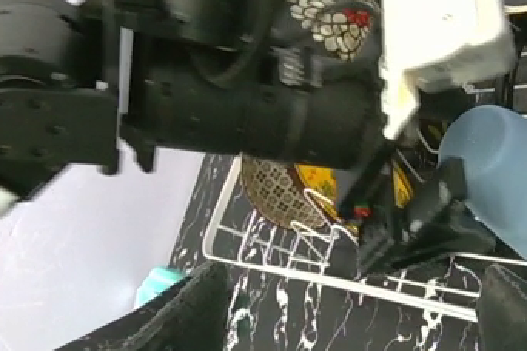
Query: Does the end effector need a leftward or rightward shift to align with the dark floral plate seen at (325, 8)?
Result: Going by the photo, left.
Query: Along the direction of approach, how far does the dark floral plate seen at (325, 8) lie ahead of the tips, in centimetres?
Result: Around 35.3 cm forward.
